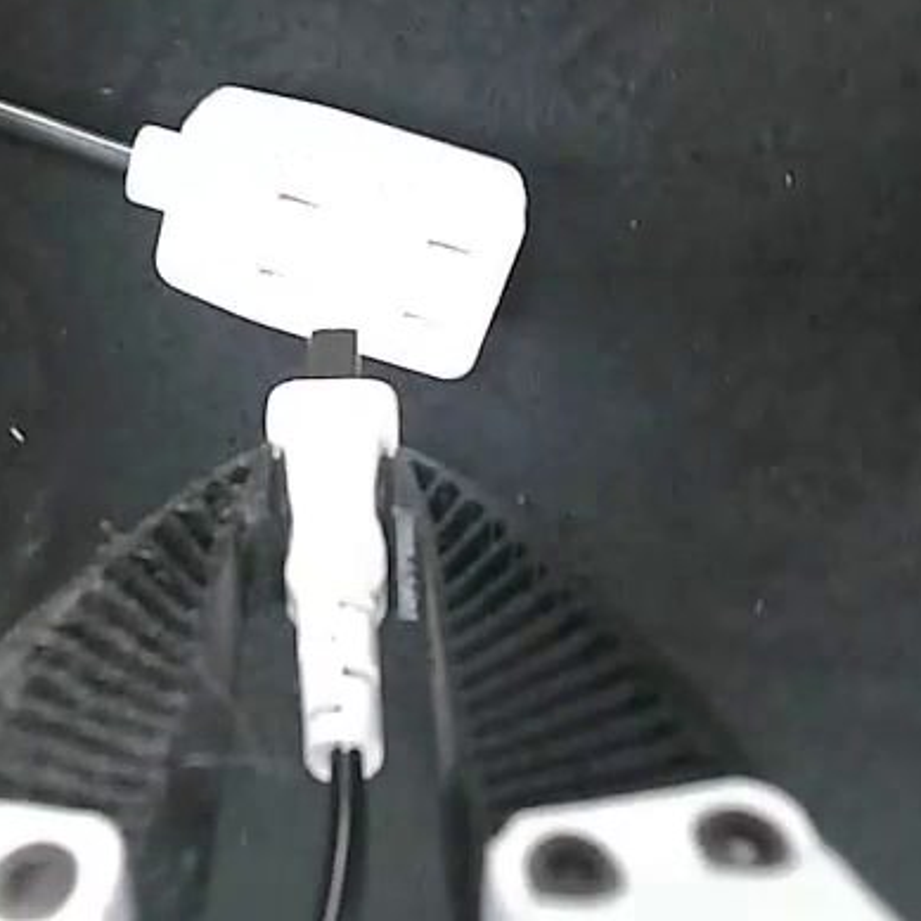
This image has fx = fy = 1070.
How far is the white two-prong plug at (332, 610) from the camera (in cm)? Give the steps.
Real span ≈ 4.4 cm
Endpoints: (332, 380), (332, 754)
Span in pixels = 754 - 380 = 374 px
Depth = focal length * real span / span in pixels = 1070 * 4.4 / 374 = 12.6 cm
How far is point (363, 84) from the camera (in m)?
0.161
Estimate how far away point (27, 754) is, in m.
0.083
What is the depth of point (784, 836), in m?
0.076
